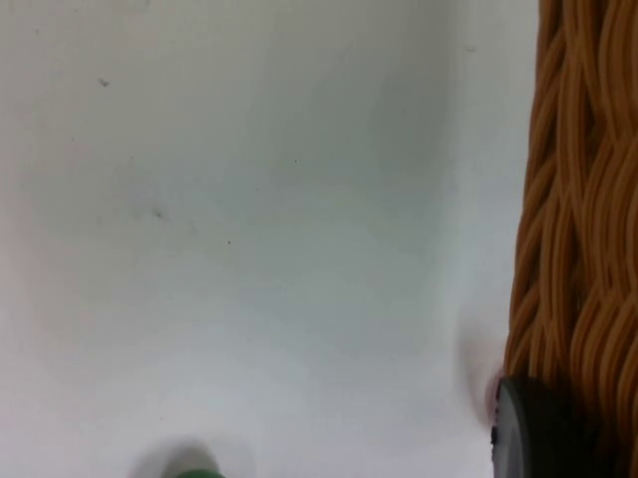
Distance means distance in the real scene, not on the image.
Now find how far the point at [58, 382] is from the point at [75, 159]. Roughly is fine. 4 in.
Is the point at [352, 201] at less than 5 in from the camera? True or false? False.
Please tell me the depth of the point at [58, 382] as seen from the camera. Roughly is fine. 10 in.
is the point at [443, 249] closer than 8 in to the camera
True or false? False.
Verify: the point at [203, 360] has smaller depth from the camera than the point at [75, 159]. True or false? False.
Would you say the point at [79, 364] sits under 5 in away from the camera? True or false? False.
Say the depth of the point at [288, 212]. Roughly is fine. 12 in.
